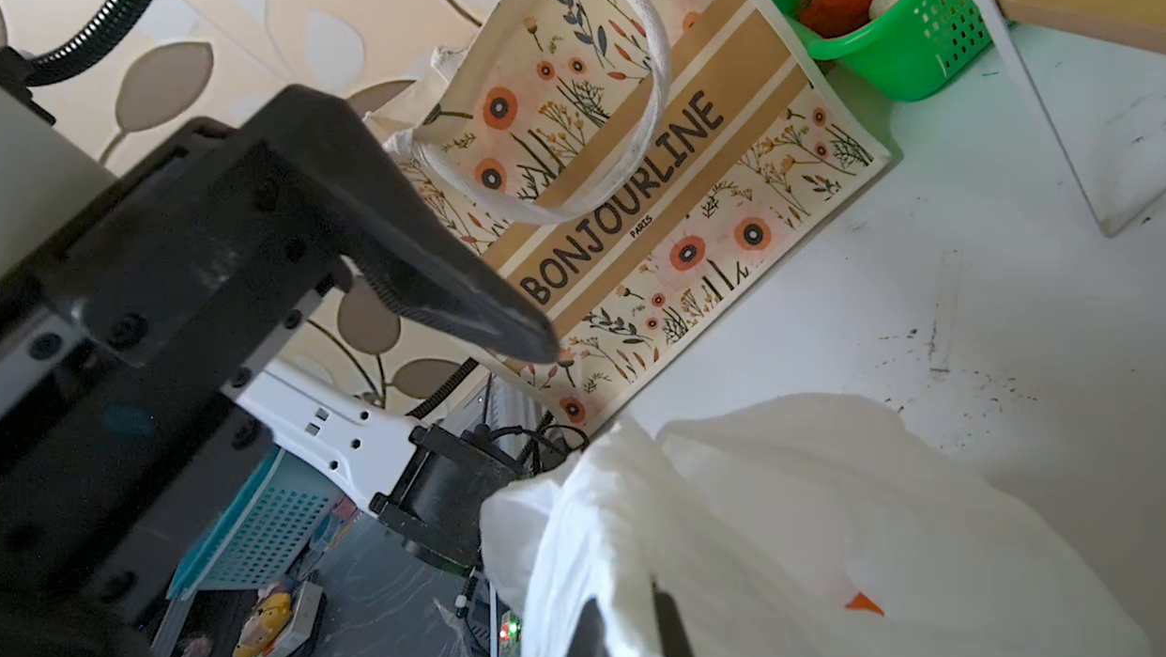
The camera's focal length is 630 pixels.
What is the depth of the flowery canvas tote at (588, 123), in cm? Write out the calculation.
True size ~ 28.8 cm
Edges: (491, 16), (741, 294)
Size in pixels = sqrt((741 - 491)**2 + (294 - 16)**2) = 374 px
Distance = focal length * true size / size in pixels = 630 * 28.8 / 374 = 48.5 cm
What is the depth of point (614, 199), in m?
0.50
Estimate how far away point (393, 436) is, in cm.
43.0
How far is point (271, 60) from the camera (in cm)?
60.3
